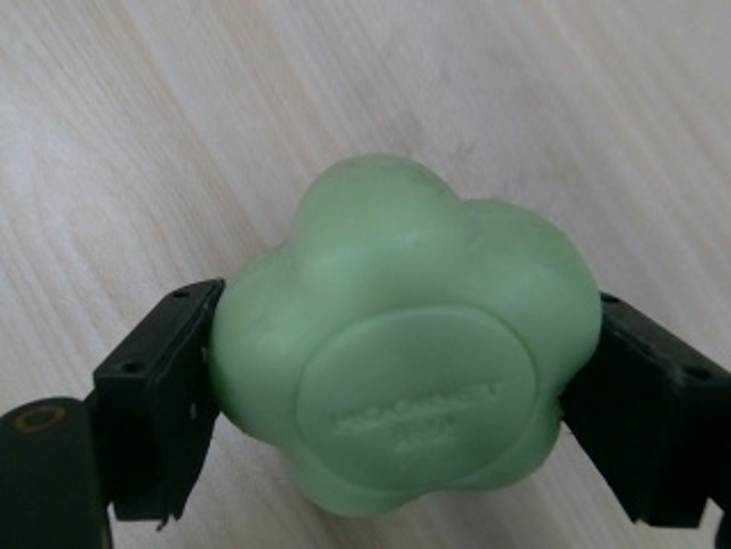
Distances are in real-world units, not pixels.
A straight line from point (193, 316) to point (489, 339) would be 1.8 inches long.
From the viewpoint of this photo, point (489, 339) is 2.7 inches away.
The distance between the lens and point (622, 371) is 3.0 inches.
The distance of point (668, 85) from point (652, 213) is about 1.4 inches.
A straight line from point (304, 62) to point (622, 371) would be 3.9 inches long.
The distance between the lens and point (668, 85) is 5.4 inches.
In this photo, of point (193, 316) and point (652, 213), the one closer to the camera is point (193, 316).
